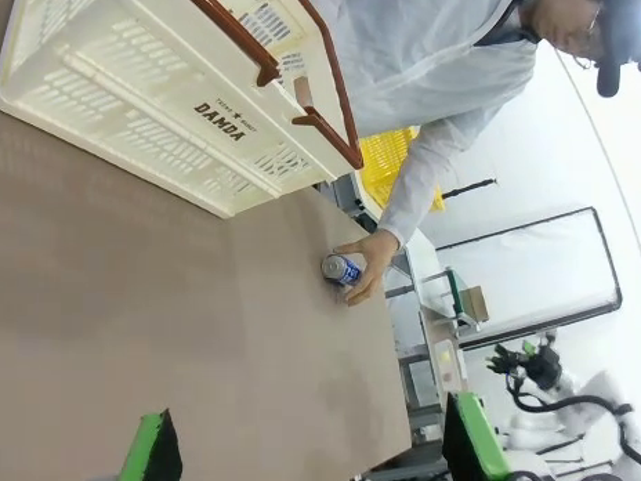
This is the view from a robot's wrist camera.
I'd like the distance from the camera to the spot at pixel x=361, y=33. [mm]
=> Approximately 935 millimetres.
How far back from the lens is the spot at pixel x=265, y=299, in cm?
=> Approximately 72.4 centimetres.
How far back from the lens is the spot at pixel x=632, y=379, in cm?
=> Approximately 310.4 centimetres.
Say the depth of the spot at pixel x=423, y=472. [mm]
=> Approximately 2546 millimetres.
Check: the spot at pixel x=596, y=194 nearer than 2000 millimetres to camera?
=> No.
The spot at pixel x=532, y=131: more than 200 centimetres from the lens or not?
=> Yes.
